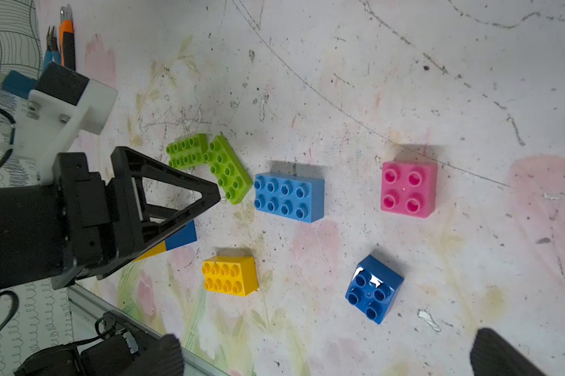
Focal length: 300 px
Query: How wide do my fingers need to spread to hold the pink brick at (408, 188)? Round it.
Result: That'd be about 4 centimeters.
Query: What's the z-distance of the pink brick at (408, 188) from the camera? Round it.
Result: Approximately 20 centimeters.
